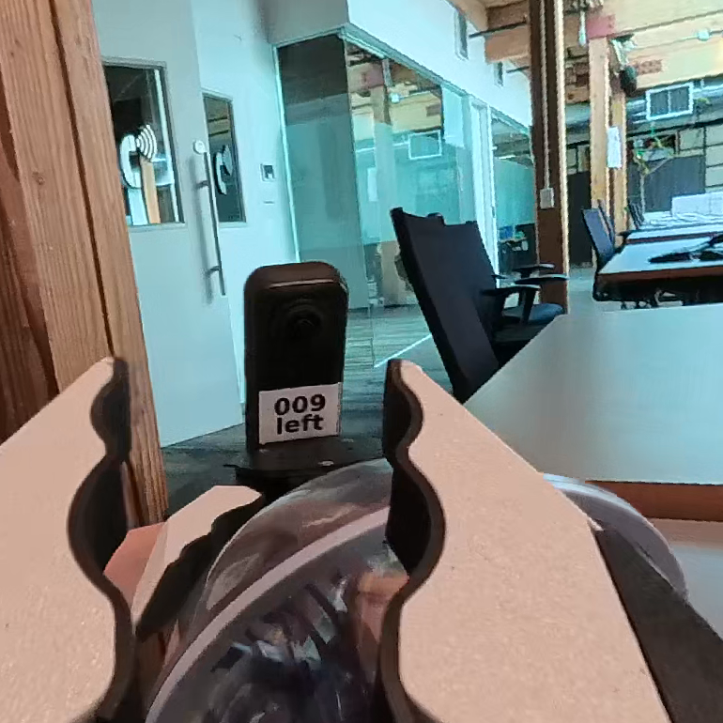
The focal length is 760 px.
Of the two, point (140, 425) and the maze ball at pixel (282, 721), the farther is point (140, 425).
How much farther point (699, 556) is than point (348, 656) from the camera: 345 millimetres.
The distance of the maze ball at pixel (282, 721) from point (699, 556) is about 422 millimetres.
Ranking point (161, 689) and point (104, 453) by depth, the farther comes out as point (161, 689).
